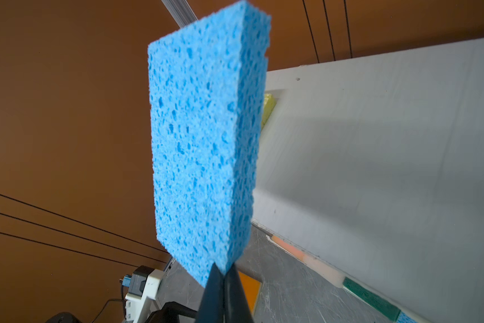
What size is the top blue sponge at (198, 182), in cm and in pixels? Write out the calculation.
Actual size ≈ 11.3 cm
Edges: (192, 275), (210, 15)
Size in the image = √((210 − 192)² + (275 − 15)²) = 261 px
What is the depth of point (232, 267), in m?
0.086
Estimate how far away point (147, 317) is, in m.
0.313
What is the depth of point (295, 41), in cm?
46.9
